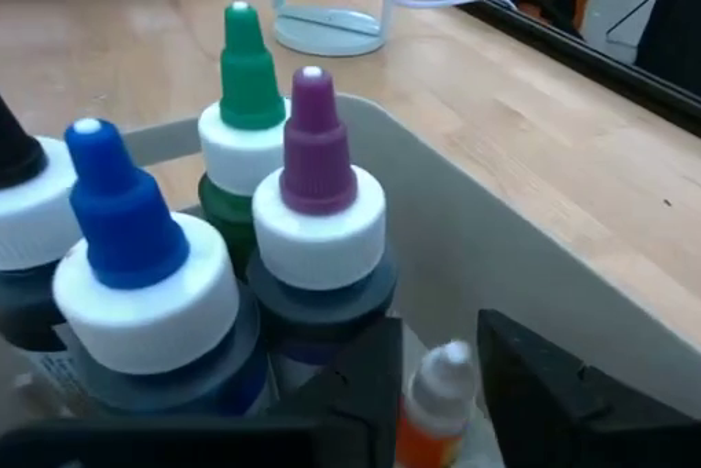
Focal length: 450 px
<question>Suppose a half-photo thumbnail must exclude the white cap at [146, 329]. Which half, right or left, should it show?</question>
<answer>right</answer>
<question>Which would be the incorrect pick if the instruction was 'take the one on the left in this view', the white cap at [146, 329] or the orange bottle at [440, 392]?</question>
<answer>the orange bottle</answer>
